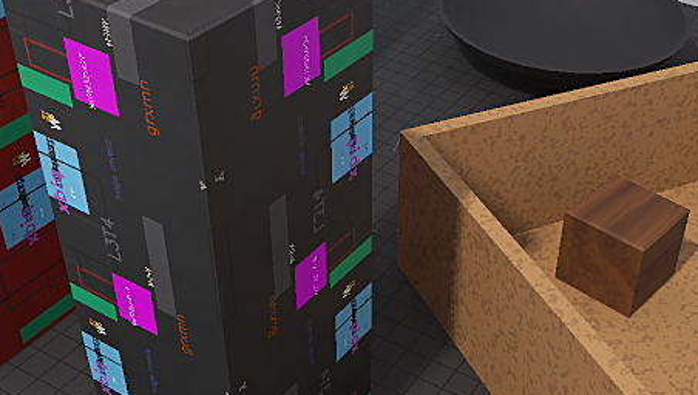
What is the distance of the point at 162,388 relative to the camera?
329 millimetres

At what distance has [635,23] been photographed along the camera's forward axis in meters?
0.66

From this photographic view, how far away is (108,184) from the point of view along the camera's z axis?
286 millimetres

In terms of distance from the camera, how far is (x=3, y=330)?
426 millimetres

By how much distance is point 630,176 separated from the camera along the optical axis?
50.5cm

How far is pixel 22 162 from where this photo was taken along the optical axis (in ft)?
1.32

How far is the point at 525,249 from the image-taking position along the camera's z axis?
485 mm

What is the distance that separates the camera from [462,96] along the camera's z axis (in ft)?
1.99
